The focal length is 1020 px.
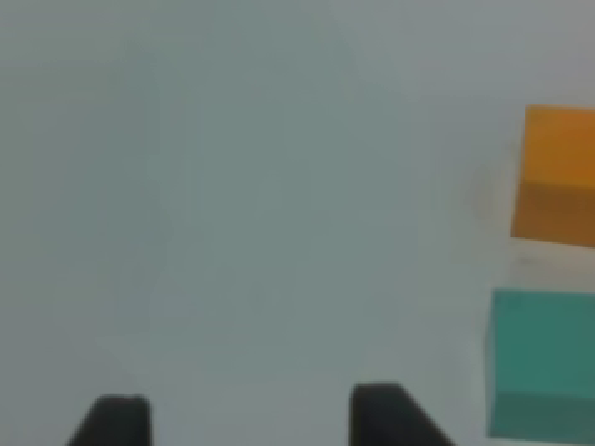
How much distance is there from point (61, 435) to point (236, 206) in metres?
0.12

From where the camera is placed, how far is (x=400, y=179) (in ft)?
1.47

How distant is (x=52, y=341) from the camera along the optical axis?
15.92 inches

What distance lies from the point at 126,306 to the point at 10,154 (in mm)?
106

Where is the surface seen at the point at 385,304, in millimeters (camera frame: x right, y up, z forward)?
(35, -32, 410)

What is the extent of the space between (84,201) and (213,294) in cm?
7.8

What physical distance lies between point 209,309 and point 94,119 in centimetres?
12.3

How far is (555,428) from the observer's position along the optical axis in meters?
0.37

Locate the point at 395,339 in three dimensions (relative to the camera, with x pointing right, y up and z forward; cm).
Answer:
(3.7, -4.5, 40.0)

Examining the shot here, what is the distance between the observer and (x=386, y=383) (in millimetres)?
389

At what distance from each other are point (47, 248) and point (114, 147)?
0.200ft

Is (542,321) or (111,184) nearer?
(542,321)

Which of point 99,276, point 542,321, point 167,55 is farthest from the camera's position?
point 167,55

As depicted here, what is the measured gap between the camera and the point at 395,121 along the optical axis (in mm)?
467

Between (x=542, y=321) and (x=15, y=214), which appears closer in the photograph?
(x=542, y=321)

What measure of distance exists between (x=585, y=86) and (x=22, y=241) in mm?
262

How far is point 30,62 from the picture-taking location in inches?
19.73

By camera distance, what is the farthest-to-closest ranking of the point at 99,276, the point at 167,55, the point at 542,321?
the point at 167,55 → the point at 99,276 → the point at 542,321

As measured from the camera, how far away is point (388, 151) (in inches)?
17.99

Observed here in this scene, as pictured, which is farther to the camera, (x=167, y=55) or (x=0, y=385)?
(x=167, y=55)

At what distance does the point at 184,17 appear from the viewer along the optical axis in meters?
0.52

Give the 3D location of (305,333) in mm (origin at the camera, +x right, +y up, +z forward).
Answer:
(3, -43, 403)

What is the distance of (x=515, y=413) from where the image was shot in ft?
1.19
